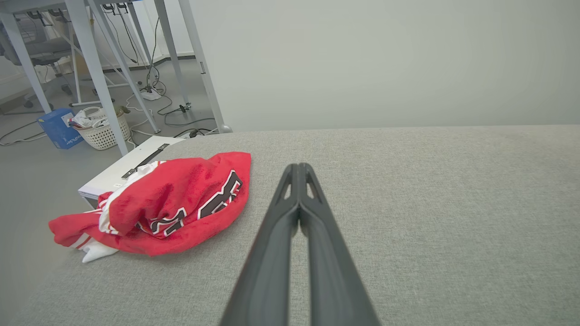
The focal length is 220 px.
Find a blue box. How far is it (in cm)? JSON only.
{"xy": [65, 137], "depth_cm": 120.2}
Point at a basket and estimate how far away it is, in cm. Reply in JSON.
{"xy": [97, 136], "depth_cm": 113.5}
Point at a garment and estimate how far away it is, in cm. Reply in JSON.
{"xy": [180, 199], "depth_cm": 22.7}
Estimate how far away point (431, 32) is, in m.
0.509
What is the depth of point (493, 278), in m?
0.199
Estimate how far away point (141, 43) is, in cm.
220.3
